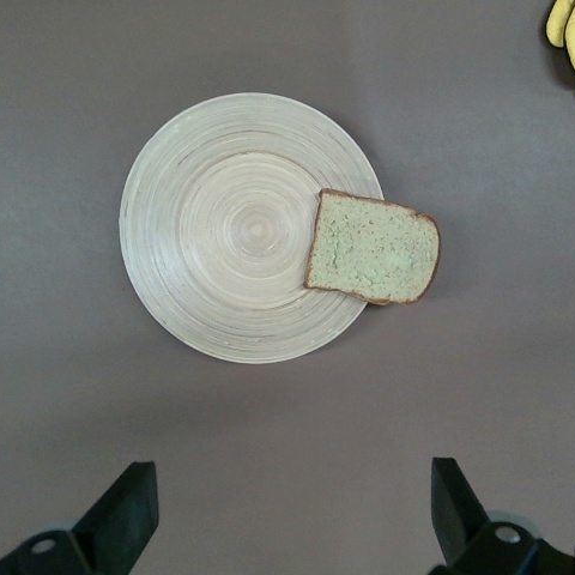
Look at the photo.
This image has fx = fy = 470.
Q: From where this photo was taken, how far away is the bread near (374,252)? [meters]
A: Roughly 0.510 meters.
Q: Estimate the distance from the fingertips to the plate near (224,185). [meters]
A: Roughly 0.438 meters.
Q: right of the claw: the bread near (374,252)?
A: Yes.
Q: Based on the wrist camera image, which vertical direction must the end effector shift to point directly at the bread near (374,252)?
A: Up.
